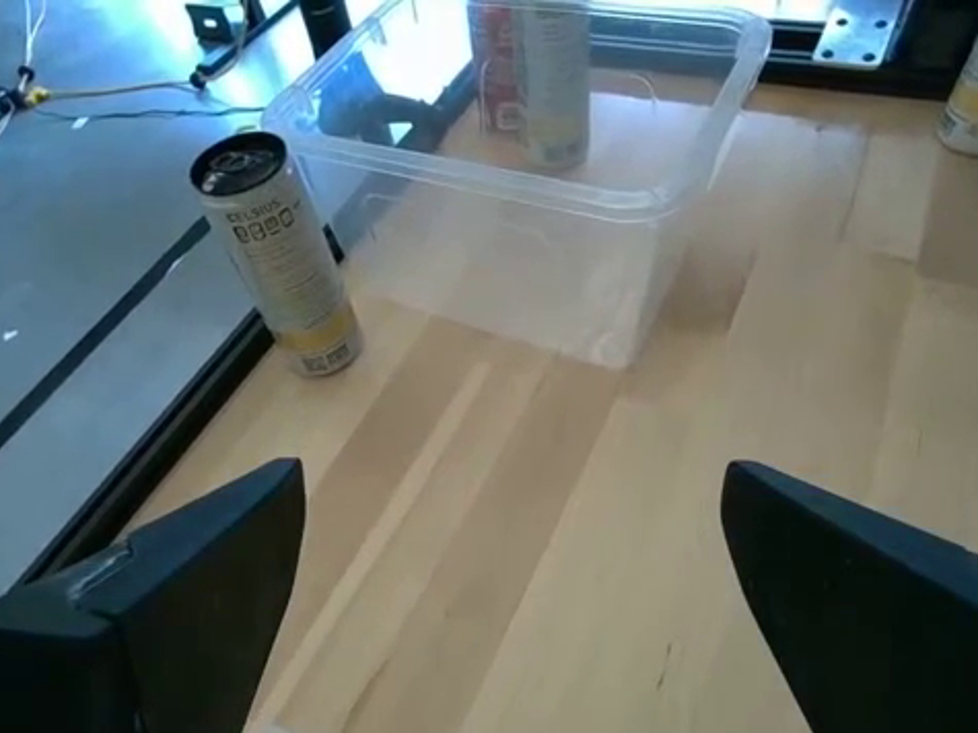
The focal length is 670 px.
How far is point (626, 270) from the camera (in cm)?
34.4
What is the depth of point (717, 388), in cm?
40.0
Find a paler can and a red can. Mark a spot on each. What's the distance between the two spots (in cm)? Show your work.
Paler can: pixel (554, 71), depth ≈ 48.1 cm
Red can: pixel (499, 42), depth ≈ 48.9 cm
Offset across the image ≈ 4.7 cm
Depth offset = 48.9 − 48.1 = 0.8 cm
Straight-line distance = √(offset across the image² + depth offset²) = √(4.7² + 0.8²) = 4.8 cm
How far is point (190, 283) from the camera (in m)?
1.921
